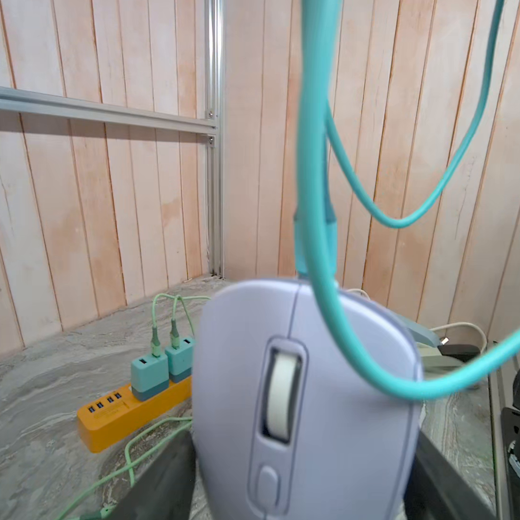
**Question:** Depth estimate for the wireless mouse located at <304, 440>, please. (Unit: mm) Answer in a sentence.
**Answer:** Relative to the camera, the wireless mouse located at <304, 440> sits at a depth of 70 millimeters.

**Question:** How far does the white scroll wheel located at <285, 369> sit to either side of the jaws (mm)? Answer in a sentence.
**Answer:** Measured left/right from the fingertips, the white scroll wheel located at <285, 369> sits 3 millimeters to the left.

